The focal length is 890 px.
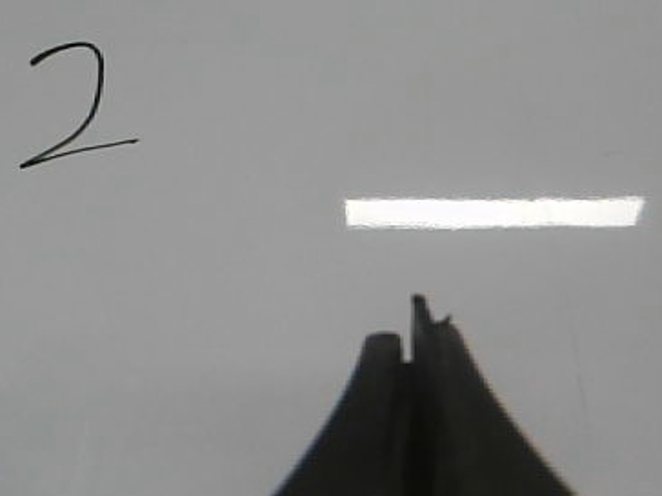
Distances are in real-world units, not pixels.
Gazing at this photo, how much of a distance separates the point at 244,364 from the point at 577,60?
0.616 ft

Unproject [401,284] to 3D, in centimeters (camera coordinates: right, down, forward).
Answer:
(2.9, 1.5, 37.1)

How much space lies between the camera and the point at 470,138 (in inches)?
14.60

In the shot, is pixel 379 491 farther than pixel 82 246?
No

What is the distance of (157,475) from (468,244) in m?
0.15

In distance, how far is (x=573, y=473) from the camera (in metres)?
0.36

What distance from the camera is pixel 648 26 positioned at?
0.37 meters

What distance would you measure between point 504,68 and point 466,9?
0.03 m

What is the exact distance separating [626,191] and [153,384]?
0.686ft

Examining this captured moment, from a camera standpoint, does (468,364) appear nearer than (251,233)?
Yes

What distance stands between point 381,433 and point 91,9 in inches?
13.45

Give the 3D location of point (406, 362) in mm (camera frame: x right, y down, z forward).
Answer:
(9, 14, 109)

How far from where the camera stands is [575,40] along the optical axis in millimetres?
369

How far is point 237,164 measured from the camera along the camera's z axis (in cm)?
37.9

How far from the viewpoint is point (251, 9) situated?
38.3 cm

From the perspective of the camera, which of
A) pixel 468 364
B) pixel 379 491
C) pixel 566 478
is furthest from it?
pixel 566 478

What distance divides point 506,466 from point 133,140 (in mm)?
324

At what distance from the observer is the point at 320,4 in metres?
0.38

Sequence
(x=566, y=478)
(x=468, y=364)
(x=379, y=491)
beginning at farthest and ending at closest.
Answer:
1. (x=566, y=478)
2. (x=468, y=364)
3. (x=379, y=491)

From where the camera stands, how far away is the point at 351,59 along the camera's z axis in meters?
0.38

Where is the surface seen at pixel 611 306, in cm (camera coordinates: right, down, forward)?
(11.4, 2.4, 36.2)

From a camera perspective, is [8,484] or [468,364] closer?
[468,364]

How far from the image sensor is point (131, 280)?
15.01 inches
